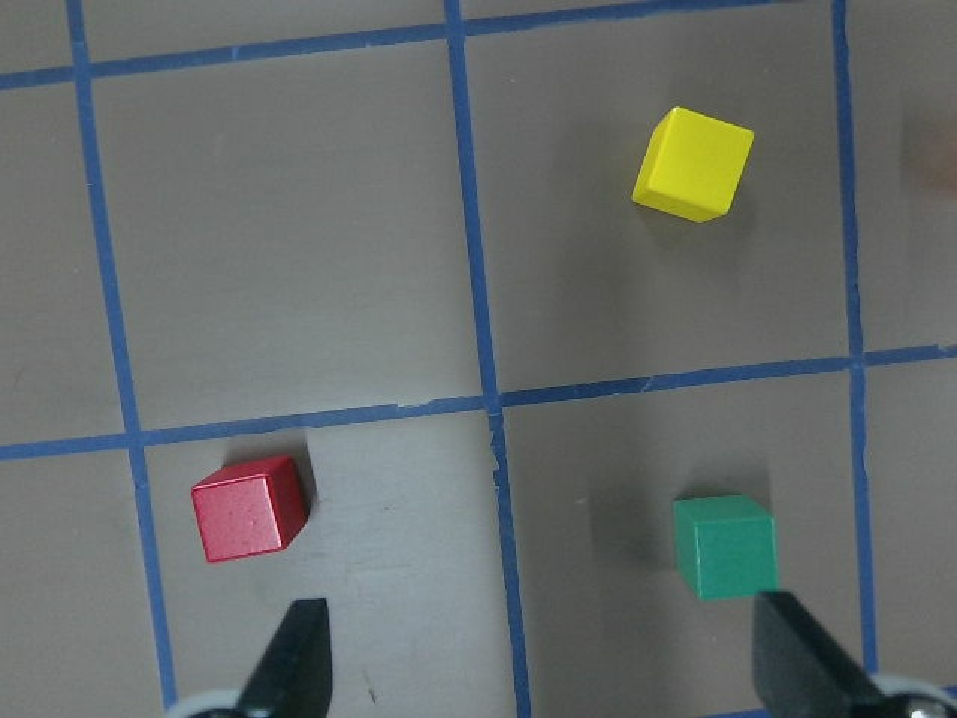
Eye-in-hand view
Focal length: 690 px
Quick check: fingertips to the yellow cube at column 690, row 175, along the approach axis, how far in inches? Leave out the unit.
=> 10.0
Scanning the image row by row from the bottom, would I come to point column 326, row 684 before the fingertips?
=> yes
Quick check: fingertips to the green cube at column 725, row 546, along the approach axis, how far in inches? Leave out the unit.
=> 9.7
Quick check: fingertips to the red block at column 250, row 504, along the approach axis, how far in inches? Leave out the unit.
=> 9.6
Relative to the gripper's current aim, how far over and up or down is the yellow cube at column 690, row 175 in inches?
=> 4.1 right, 5.4 up
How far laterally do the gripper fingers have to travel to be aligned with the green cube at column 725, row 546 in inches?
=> 5.2 right
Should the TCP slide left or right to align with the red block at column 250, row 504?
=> left
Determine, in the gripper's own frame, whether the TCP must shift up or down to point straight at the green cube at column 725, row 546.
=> down
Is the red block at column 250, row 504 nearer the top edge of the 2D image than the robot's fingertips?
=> yes
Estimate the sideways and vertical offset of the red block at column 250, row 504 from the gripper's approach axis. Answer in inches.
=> 6.0 left, 2.2 down
